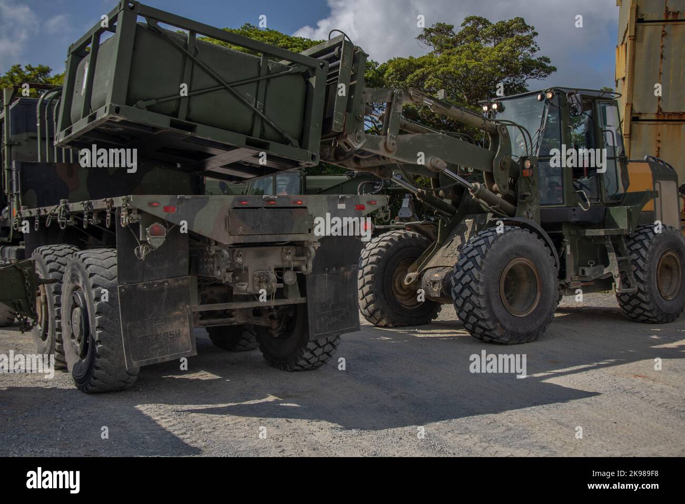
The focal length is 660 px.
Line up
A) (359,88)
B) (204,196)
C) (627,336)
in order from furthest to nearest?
1. (627,336)
2. (359,88)
3. (204,196)

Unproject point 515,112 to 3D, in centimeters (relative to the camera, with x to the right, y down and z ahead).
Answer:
(252, -204, 957)

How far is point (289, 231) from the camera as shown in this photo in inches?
223

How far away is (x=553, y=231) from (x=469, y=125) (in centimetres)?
206

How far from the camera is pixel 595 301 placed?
12.5m

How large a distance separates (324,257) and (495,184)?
353 cm

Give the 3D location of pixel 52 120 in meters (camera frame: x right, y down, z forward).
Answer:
(-3.83, -1.74, 8.67)

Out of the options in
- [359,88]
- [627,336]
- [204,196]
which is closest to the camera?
[204,196]

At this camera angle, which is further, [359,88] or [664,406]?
[359,88]

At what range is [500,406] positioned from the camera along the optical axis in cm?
536

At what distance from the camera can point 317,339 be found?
249 inches

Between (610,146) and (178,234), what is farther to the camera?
(610,146)

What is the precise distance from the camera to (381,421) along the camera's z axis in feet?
16.2

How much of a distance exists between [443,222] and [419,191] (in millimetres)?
728

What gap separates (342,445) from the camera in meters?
4.40

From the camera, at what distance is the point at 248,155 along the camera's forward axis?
6.10m

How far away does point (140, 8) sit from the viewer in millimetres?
5148

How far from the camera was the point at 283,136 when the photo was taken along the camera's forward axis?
609 centimetres

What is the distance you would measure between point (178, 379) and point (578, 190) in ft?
20.9

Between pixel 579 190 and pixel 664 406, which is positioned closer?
pixel 664 406

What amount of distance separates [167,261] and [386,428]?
2.23 meters

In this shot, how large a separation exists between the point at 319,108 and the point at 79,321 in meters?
2.92

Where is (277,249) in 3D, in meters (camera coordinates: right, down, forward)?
(-0.58, -0.02, 5.85)
